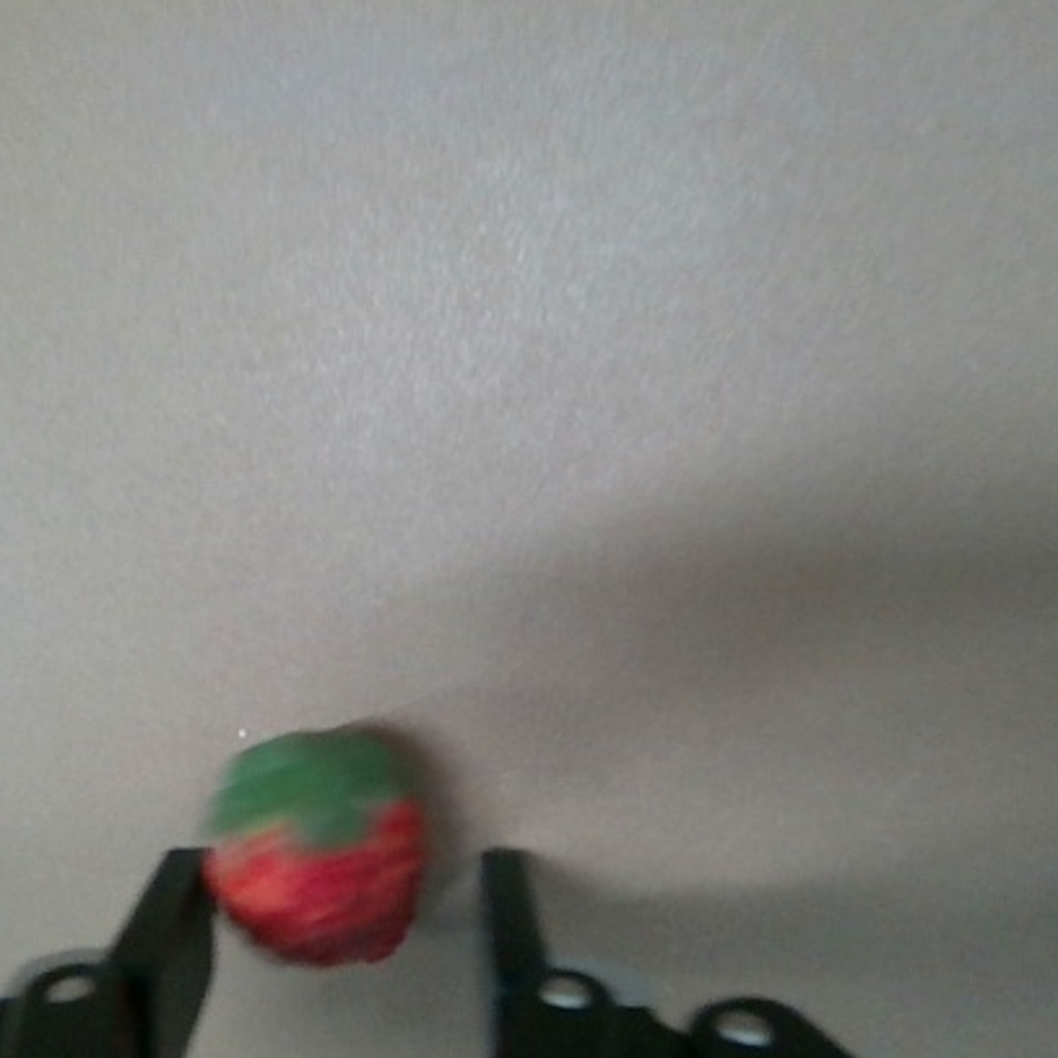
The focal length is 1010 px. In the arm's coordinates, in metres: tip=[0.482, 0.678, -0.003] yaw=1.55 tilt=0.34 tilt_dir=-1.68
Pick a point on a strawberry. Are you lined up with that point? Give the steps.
Strawberry: at (318, 822)
Where the gripper would land: (348, 908)
Gap right in the picture ≈ 0.004 m
Gap up in the picture ≈ 0.022 m
Picture right, in the arm's axes = (cos(yaw), sin(yaw)) = (cos(1.55), sin(1.55)) = (0.021, 1.000)
Picture up, in the arm's axes = (-sin(yaw), cos(yaw)) = (-1.000, 0.021)
Move = gap right × picture right + gap up × picture up = 0.004 × (0.021, 1.000) + 0.022 × (-1.000, 0.021) = (-0.022, 0.004) m
Target = tip + move = (0.482, 0.678) + (-0.022, 0.004) = (0.460, 0.682) m
Distance to move = √((-0.022)² + 0.004²) = 0.022 m
Lined up (within 0.02 m)? 0.022 ≥ 0.02, so no
